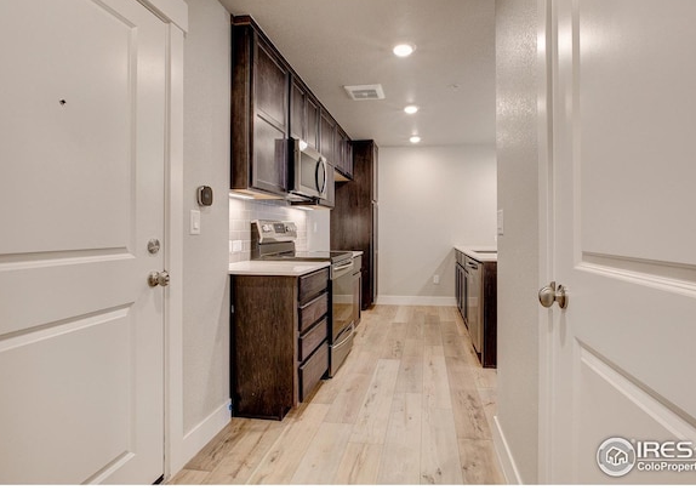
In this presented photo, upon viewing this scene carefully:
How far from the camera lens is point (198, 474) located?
1736 millimetres

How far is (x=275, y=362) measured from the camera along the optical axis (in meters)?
2.25

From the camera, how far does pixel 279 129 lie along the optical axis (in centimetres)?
268

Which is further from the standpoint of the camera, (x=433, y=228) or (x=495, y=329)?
(x=433, y=228)

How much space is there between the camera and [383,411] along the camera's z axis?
234 centimetres

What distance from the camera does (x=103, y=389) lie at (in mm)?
1387

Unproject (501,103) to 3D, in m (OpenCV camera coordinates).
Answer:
(0.74, -0.68, 1.83)

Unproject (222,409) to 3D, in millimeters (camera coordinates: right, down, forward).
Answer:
(-691, 908, 2165)

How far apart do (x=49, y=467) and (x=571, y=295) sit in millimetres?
1571

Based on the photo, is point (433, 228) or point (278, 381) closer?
point (278, 381)

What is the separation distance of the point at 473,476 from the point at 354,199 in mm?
4004

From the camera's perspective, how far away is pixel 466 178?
5639 mm

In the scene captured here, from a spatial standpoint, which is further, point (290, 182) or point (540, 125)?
point (290, 182)

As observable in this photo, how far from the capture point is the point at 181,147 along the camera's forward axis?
1760 millimetres

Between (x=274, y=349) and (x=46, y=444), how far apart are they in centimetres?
116

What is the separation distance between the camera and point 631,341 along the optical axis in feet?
2.19

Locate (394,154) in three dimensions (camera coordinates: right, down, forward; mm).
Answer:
(714, -1371, 5822)

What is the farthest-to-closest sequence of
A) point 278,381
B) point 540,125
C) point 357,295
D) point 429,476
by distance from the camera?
point 357,295 → point 278,381 → point 429,476 → point 540,125

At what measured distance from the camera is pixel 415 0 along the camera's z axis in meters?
2.07

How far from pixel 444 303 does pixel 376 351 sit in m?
2.43

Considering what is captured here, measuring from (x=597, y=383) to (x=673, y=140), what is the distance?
0.51 meters

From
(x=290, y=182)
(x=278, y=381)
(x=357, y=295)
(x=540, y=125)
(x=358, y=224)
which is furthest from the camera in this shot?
(x=358, y=224)

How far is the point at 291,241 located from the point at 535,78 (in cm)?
266
